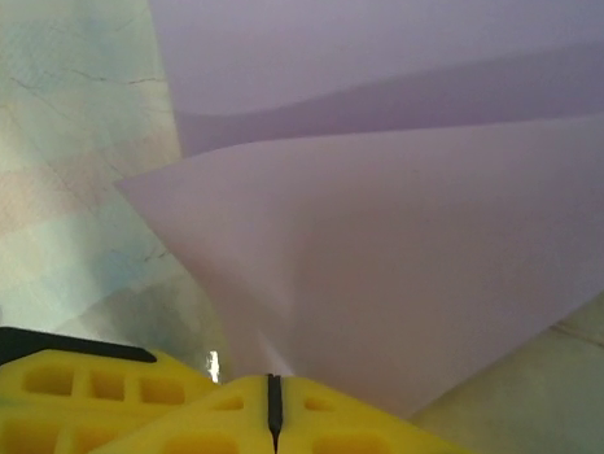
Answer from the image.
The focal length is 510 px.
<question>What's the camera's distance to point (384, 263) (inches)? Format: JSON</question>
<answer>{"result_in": 3.1}</answer>
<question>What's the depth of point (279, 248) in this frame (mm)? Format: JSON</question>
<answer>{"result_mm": 93}</answer>
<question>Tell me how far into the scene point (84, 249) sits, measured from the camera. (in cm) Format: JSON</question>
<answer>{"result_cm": 16.2}</answer>
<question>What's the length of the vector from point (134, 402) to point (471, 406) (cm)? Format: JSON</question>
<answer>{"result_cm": 6.8}</answer>
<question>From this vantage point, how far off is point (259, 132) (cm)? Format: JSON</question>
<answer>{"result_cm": 9.0}</answer>
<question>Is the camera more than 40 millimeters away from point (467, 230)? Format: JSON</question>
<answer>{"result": true}</answer>
